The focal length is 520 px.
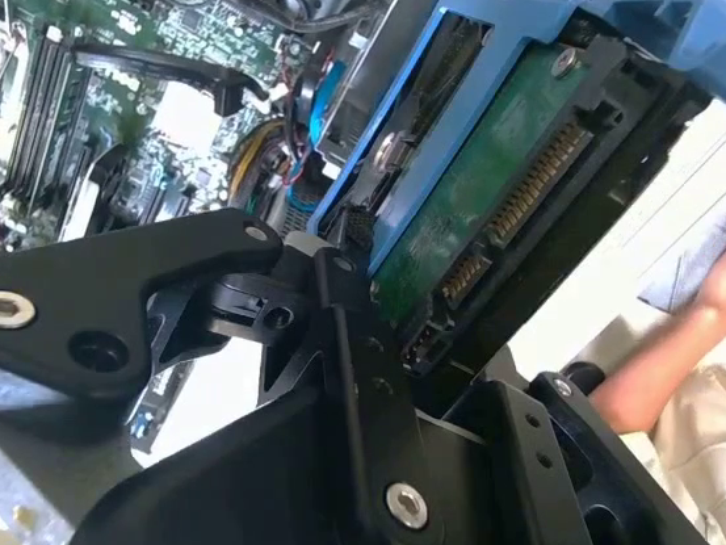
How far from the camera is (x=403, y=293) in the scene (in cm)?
11.9

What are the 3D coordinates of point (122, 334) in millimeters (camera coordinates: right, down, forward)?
(-32, 8, 69)

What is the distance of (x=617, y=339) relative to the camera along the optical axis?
628 mm

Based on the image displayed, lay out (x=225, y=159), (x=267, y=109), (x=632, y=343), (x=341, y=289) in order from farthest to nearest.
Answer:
1. (x=632, y=343)
2. (x=225, y=159)
3. (x=267, y=109)
4. (x=341, y=289)

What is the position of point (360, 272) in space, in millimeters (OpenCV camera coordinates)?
(-1, 0, 122)

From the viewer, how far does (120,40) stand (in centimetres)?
37.3

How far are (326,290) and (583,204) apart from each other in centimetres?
5.1

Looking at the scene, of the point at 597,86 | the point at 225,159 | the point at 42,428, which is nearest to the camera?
the point at 42,428

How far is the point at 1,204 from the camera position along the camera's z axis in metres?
0.427

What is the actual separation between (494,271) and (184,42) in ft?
1.169

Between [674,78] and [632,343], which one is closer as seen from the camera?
[674,78]

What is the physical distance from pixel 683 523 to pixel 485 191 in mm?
70

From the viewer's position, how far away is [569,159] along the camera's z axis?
3.50 inches

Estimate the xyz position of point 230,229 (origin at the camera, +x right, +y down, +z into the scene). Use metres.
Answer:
(-0.026, -0.009, 0.104)

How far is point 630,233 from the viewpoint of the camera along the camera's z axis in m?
0.478

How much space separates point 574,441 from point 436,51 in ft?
0.401

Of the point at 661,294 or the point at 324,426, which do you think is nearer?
the point at 324,426

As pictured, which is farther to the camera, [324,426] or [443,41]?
[443,41]

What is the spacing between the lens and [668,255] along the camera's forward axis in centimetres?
49.2

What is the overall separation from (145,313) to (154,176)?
38.6 cm

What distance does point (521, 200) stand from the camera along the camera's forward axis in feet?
0.313

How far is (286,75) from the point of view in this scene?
385 millimetres

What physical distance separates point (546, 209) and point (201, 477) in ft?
0.228
